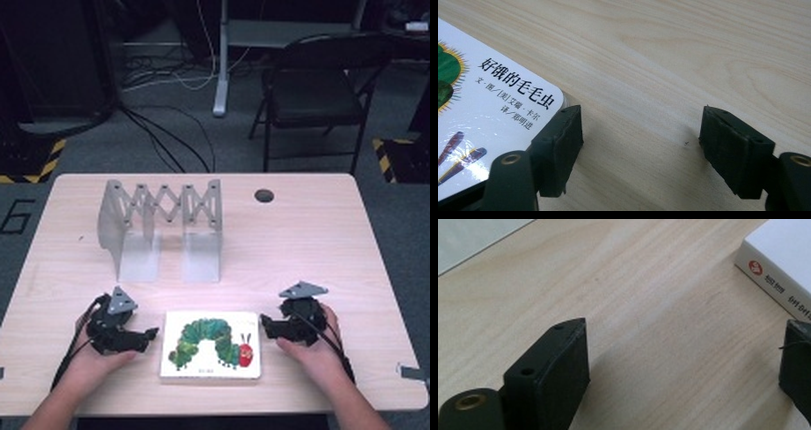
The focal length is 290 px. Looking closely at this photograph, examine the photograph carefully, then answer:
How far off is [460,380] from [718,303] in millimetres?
102

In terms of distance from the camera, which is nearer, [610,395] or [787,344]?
[787,344]

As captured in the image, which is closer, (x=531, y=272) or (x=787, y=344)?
(x=787, y=344)

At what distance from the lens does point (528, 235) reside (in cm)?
14.0

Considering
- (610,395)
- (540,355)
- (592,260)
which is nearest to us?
(540,355)

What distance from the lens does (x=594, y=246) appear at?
5.27 inches

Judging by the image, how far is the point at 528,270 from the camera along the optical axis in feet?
0.43

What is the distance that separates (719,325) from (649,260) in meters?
0.04

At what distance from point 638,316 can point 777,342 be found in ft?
0.18

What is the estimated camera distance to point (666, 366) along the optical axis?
0.352ft

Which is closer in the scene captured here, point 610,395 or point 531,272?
point 610,395

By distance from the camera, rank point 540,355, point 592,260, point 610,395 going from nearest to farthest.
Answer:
point 540,355
point 610,395
point 592,260

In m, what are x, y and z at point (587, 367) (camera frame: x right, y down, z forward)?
(-0.011, 0.013, 0.094)

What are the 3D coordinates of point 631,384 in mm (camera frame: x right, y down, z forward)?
(3, 22, 106)

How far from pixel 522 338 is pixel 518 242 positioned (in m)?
0.05

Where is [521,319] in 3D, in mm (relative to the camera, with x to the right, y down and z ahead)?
(-40, -2, 122)

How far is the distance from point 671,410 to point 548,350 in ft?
0.16

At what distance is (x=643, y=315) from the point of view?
0.12 m

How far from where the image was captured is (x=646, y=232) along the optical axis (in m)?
0.13

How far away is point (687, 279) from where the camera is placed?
0.399 ft

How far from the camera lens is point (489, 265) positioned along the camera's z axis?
5.34 inches

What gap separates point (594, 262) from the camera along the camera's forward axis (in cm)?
13.0

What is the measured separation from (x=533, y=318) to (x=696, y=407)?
0.237 ft
